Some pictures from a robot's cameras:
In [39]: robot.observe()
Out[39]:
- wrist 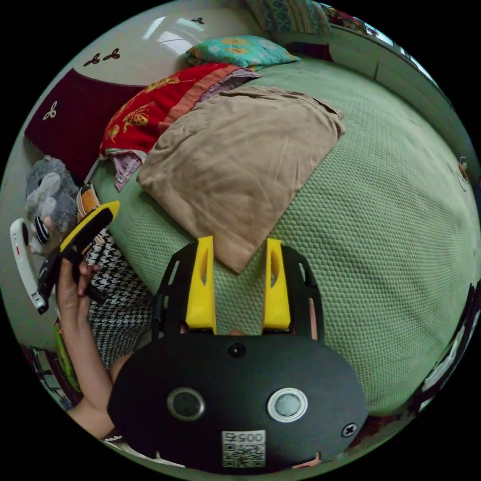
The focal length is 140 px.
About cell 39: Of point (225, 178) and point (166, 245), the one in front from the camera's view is point (225, 178).
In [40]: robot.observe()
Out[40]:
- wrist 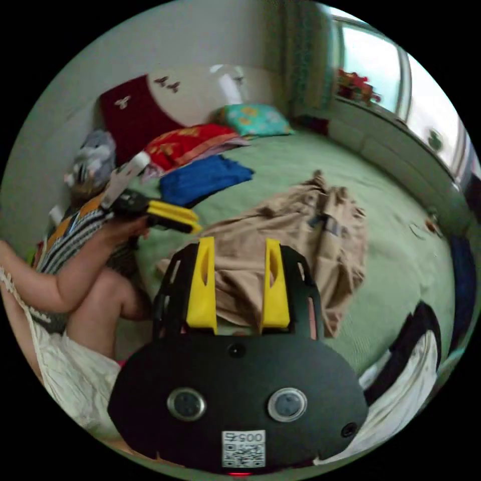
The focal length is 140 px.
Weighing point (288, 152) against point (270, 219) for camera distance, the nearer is point (270, 219).
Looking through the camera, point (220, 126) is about 66 cm away.
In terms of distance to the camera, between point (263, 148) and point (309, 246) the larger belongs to point (263, 148).
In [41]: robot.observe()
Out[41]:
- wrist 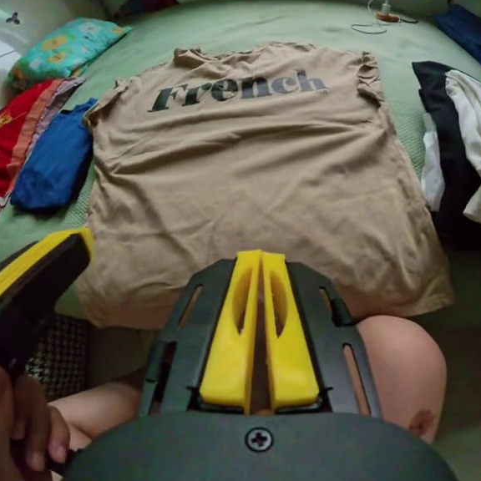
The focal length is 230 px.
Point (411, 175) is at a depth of 25 cm.
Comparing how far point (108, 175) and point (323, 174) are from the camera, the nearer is point (323, 174).
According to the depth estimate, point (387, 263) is 23 cm from the camera.
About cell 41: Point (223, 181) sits 31 cm from the camera.
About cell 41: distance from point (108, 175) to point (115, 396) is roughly 41 cm
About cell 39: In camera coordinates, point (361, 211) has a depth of 13 cm.
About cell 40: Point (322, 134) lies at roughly 89 cm from the camera.
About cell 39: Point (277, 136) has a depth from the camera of 15 cm.
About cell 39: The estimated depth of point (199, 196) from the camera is 17 cm.
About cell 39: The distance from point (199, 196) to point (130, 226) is 17 cm.
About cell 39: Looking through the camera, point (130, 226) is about 22 cm away.
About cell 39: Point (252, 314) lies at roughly 15 cm from the camera.
